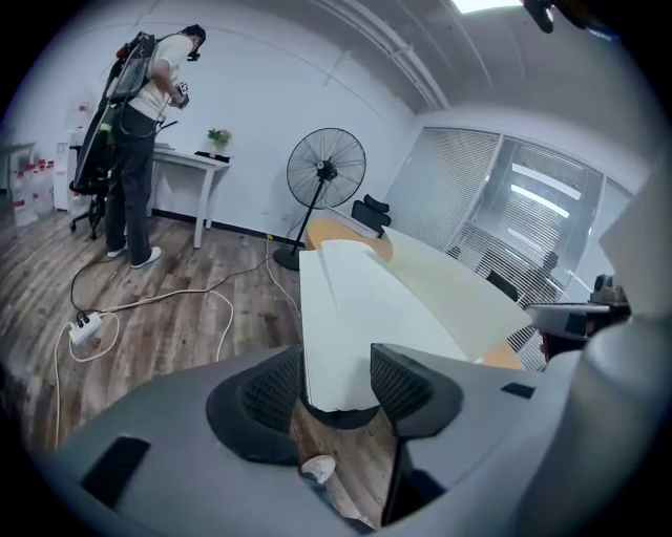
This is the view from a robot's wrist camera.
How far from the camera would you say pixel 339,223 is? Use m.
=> Looking through the camera, pixel 339,223 is about 0.695 m away.
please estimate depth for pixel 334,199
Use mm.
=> Pixel 334,199 has a depth from the camera of 1450 mm.
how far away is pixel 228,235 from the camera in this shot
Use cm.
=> The range from the camera to pixel 228,235 is 155.9 cm.
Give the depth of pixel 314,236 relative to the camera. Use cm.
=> The camera is separated from pixel 314,236 by 35.0 cm.
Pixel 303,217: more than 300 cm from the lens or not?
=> Nope
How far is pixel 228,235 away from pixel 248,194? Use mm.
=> The 3D distance between pixel 228,235 and pixel 248,194 comes to 511 mm.
